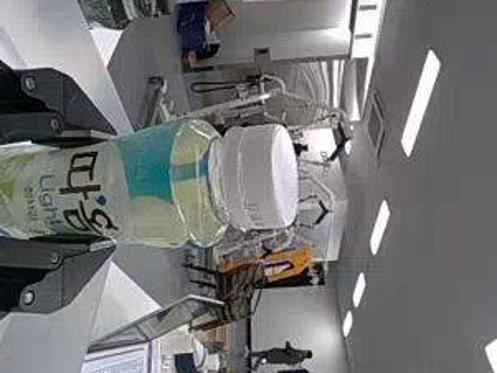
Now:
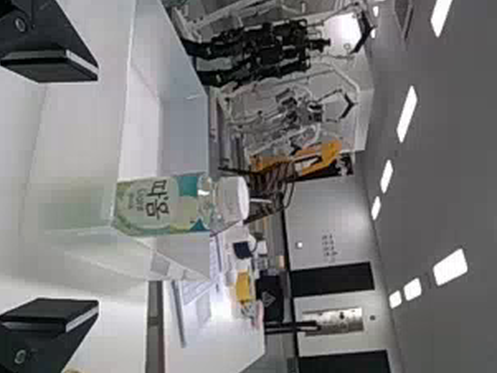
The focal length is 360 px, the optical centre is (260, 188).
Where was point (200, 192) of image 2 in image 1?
moved
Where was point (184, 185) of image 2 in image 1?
moved
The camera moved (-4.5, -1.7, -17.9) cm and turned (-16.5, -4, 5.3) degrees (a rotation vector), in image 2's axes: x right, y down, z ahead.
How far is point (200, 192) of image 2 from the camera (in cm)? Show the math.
Match in image 1: it moved, so can't triangulate
Depth ≈ 31.0 cm
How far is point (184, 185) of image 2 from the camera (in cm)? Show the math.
Match in image 1: it moved, so can't triangulate
Depth ≈ 31.2 cm
